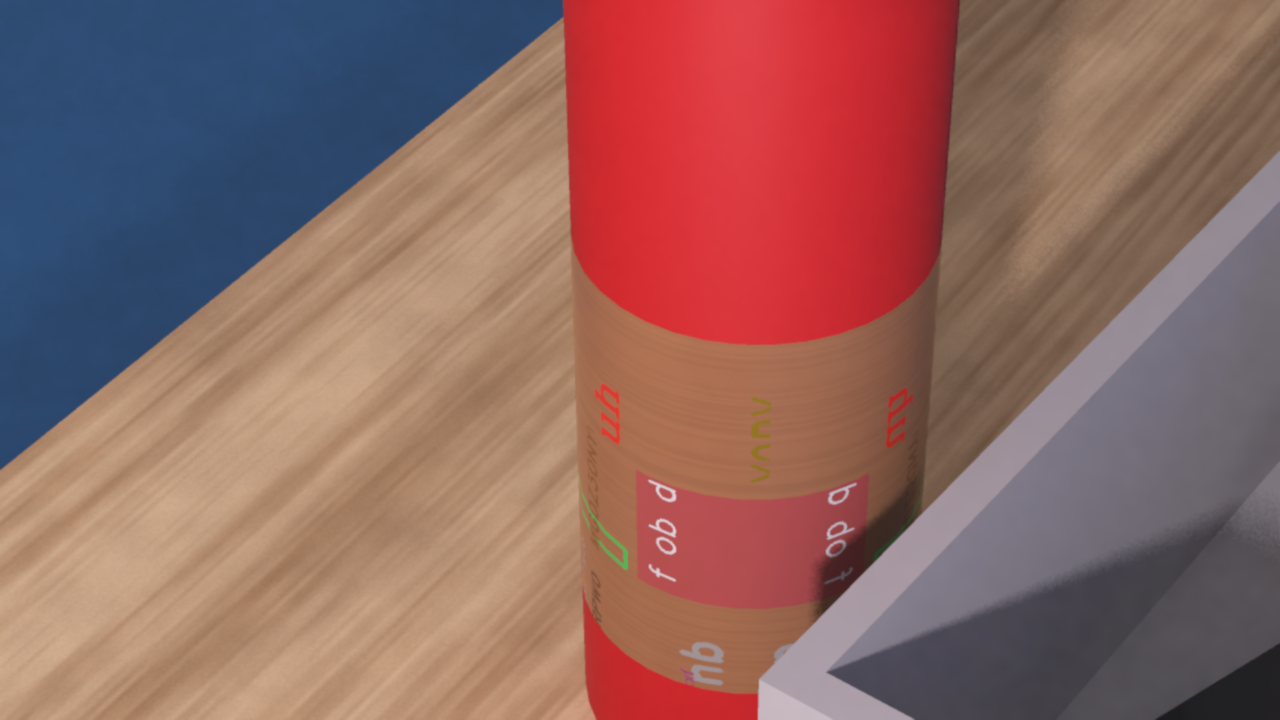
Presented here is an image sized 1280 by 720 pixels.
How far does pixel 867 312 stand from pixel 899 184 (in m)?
0.033

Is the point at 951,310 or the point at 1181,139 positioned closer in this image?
the point at 951,310

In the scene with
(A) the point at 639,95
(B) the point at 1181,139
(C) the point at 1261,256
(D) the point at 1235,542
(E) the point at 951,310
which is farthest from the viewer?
(B) the point at 1181,139

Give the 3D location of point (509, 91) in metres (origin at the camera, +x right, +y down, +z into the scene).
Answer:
(-0.045, -0.094, 0.977)

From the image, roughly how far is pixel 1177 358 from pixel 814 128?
161 millimetres

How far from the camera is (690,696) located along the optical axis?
712mm

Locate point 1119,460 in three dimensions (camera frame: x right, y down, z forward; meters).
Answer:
(0.121, 0.025, 0.706)

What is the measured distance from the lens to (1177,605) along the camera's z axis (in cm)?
78.0

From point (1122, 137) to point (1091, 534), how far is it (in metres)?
0.274

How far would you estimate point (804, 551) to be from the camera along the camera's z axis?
0.676 metres

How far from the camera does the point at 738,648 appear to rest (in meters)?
0.696

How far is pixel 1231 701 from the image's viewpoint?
0.719 meters

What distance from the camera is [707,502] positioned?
66.6 cm

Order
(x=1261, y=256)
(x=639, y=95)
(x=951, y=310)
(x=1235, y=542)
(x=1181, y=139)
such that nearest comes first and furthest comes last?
(x=639, y=95) → (x=1261, y=256) → (x=1235, y=542) → (x=951, y=310) → (x=1181, y=139)

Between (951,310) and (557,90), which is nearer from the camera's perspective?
(951,310)

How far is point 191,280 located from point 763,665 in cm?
131.2

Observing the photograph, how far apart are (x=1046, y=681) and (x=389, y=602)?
186 mm

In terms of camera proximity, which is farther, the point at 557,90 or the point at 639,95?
the point at 557,90

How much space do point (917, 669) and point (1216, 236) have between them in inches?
5.88

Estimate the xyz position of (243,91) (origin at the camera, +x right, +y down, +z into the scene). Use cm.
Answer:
(-30.1, -20.4, 213.3)

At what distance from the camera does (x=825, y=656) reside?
60.7cm

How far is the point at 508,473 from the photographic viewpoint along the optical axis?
828 mm

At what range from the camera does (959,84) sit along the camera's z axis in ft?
3.207
